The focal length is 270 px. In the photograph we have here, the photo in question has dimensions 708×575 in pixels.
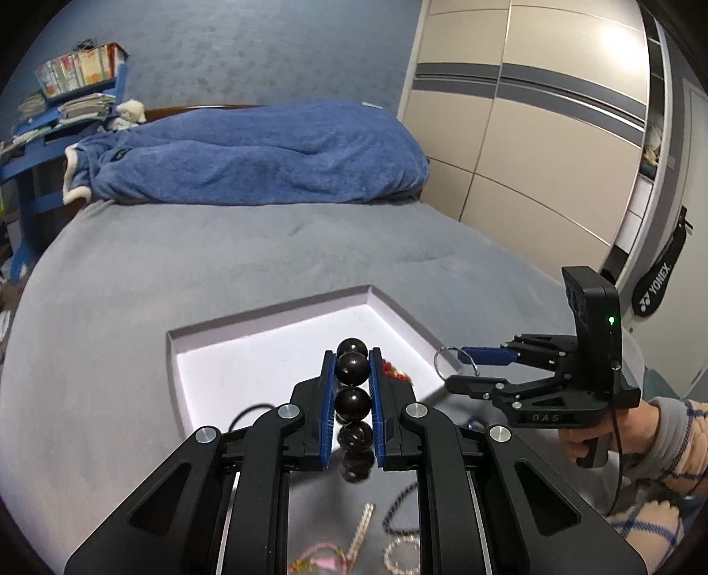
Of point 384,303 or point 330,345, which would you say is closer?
point 330,345

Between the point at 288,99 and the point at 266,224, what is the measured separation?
1273 mm

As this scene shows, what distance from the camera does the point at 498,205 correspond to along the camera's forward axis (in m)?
1.316

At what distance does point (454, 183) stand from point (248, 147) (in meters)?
1.268

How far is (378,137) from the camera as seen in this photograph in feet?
3.112

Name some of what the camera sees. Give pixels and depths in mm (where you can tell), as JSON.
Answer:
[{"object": "black bead bracelet", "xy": [352, 369]}, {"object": "bed", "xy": [132, 274], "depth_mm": 365}]

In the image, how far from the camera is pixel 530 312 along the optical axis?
1.642 ft

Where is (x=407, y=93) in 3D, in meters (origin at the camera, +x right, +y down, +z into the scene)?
(0.407, -1.527, 1.665)

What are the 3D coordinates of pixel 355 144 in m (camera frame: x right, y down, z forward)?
(0.003, -0.565, 0.937)

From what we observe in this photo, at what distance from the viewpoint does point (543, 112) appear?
915 mm

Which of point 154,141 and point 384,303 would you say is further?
point 154,141

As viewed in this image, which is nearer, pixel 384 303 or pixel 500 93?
pixel 384 303

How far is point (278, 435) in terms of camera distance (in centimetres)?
6.6

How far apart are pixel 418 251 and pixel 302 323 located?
405 mm

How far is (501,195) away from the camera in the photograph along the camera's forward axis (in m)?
1.286

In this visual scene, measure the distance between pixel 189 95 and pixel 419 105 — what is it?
1.554 metres

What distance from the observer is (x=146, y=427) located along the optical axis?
7.17 inches

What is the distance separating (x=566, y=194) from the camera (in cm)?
95.5
